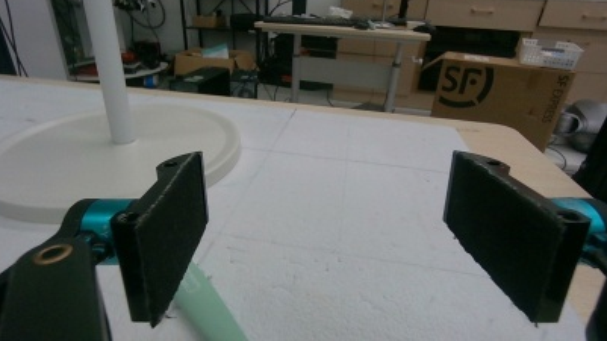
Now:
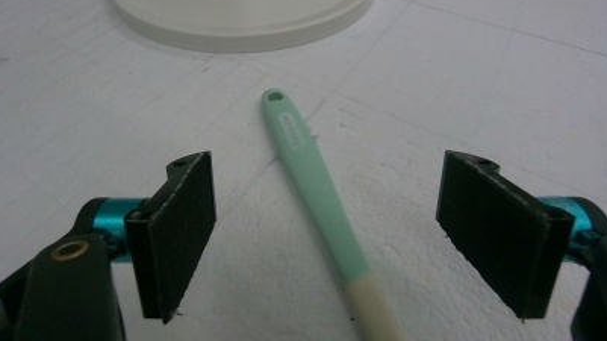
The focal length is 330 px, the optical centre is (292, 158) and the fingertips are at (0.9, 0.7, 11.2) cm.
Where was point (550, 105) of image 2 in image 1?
[384, 207]
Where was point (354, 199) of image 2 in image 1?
[255, 325]
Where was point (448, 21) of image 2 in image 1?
[300, 161]
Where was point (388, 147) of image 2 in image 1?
[275, 270]
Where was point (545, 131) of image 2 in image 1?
[386, 226]
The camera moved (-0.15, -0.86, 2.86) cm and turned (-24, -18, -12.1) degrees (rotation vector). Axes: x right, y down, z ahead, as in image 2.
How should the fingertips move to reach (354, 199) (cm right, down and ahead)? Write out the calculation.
In image 1: (255, 325)
Lens distortion: small
Corrected for the turn = (255, 325) rotated by (24, 18, 12.1) degrees = (342, 175)
Parallax in y = 175 - 199 = -24 px
Pixels from centre = 175 - 158 = 17 px
Depth = (focal length × move down - pixels from centre × move ahead) / parallax = (330 × (-0.86) - 17 × 2.86) / (-24) = (-283.8 - 48.62) / (-24) = -332.42 / (-24) = 13.9 cm
Right of the camera = (x - centre x) × depth / focal length = (354 - 292) × 13.9 / 330 = 2.6 cm
Down from the camera = (y - centre y) × depth / focal length = (199 - 158) × 13.9 / 330 = 1.7 cm
From the fingertips = (right, down, depth) - fingertips = (2.6, 1.7, 13.9) - (0.9, 0.7, 11.2) = (1.7, 1.0, 2.7) cm
If I closed now, would that point be between the fingertips? no
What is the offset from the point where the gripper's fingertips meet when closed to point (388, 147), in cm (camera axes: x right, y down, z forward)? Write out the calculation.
In image 1: (275, 270)
Lens distortion: small
Corrected for the turn = (275, 270) rotated by (24, 18, 12.1) degrees = (371, 134)
Parallax in x = 371 - 388 = -17 px
Pixels from centre = 371 - 292 = 79 px
Depth = (focal length × move right - pixels from centre × move ahead) / parallax = (330 × (-0.15) - 79 × 2.86) / (-17) = (-49.5 - 225.94) / (-17) = -275.44 / (-17) = 16.2 cm
Right of the camera = (x - centre x) × depth / focal length = (388 - 292) × 16.2 / 330 = 4.7 cm
Down from the camera = (y - centre y) × depth / focal length = (147 - 158) × 16.2 / 330 = -0.5 cm
From the fingertips = (right, down, depth) - fingertips = (4.7, -0.5, 16.2) - (0.9, 0.7, 11.2) = (3.8, -1.2, 5.0) cm
If I closed now, would that point be between the fingertips? no
